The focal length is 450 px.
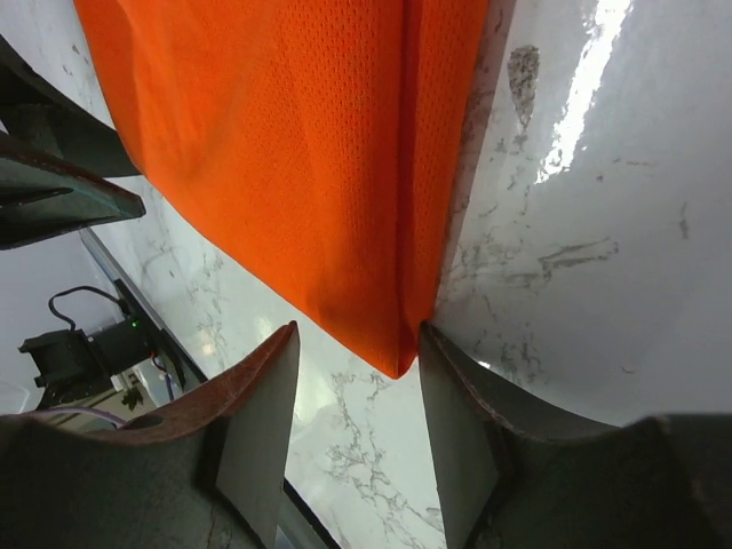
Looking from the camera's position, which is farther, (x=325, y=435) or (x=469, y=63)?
(x=325, y=435)

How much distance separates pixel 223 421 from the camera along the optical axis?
2.88 inches

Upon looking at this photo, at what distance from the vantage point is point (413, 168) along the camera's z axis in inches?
4.46

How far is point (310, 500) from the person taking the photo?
1.229ft

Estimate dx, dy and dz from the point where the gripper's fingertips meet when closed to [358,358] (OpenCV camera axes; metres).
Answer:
(0.000, 0.016, 0.049)

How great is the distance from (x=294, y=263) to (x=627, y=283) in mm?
116

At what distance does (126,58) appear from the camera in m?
0.205

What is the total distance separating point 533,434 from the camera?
6.1 centimetres

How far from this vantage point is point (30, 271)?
0.776 metres

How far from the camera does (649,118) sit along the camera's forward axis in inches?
3.05

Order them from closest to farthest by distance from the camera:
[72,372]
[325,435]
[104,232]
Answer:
1. [325,435]
2. [72,372]
3. [104,232]

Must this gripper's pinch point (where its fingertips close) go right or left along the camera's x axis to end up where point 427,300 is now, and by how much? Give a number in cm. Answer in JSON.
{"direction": "right", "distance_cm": 2.2}

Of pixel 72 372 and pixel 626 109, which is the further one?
pixel 72 372

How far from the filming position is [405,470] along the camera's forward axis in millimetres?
211

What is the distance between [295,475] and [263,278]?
0.789 feet

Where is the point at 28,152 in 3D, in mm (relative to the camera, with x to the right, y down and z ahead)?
(-166, -61, 218)

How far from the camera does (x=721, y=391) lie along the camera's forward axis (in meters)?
0.088

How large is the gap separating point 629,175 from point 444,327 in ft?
0.244

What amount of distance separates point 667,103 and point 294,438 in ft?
1.026

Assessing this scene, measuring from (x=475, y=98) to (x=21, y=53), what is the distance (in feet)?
1.892

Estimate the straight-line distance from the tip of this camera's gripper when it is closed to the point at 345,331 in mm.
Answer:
17

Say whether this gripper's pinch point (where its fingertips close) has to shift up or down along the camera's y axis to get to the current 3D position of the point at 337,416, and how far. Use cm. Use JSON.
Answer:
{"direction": "down", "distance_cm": 5.7}

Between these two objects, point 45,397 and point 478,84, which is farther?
point 45,397

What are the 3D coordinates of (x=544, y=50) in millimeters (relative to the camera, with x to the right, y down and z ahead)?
(35, -43, 85)

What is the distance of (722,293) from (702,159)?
0.99 inches

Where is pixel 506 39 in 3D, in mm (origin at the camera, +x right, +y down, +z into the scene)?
(29, -48, 90)

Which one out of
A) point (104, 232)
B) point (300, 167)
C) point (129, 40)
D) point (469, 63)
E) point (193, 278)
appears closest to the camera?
point (469, 63)
